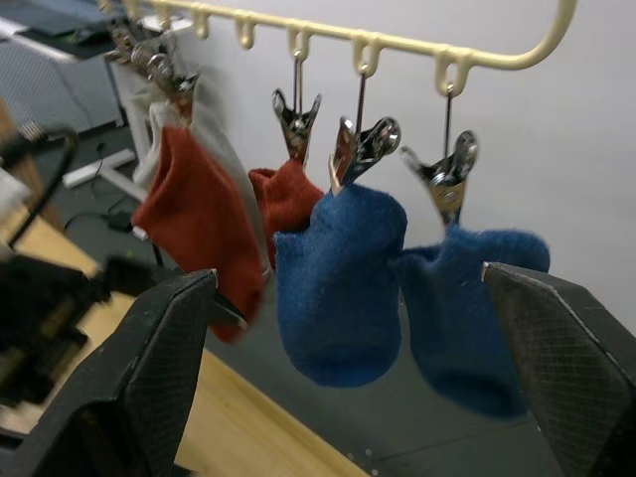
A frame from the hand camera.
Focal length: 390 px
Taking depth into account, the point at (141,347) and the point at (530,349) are 0.08 m apart.
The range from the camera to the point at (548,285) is 0.08 m.
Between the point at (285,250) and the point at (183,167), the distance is 0.11 m.
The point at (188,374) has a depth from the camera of 0.08 m.
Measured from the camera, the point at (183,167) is 0.29 m away.
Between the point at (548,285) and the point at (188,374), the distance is 0.08 m.
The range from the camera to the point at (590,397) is 0.07 m.
